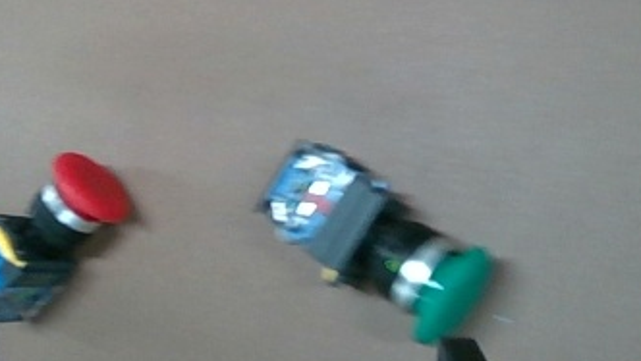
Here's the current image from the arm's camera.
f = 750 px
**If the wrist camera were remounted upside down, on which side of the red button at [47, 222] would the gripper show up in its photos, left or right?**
left

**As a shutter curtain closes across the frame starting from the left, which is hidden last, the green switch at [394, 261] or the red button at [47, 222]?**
the green switch

